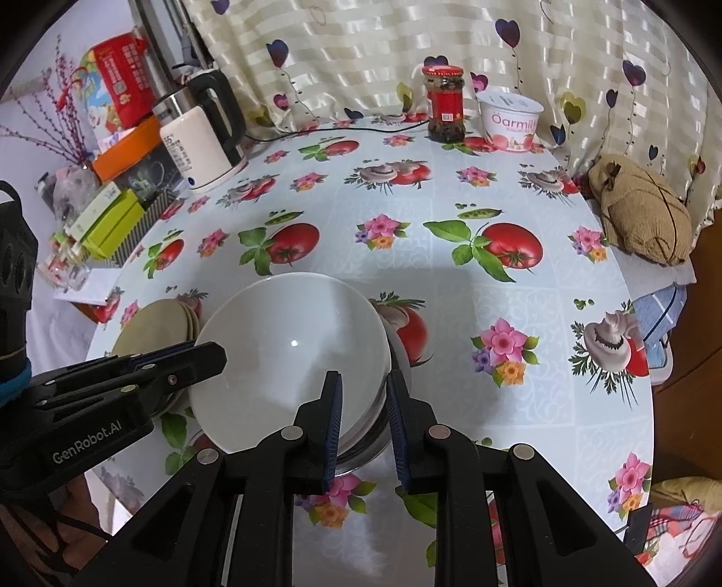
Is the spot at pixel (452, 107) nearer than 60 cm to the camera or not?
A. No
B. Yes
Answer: B
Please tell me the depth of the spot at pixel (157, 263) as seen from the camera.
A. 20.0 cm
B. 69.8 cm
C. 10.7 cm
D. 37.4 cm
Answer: D
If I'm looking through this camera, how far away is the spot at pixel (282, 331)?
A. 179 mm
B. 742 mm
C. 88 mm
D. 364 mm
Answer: A
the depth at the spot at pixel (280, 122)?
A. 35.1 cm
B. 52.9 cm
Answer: B
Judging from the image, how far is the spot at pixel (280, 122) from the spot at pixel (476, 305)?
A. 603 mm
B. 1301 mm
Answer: A
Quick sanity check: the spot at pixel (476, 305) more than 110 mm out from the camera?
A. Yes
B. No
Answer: A
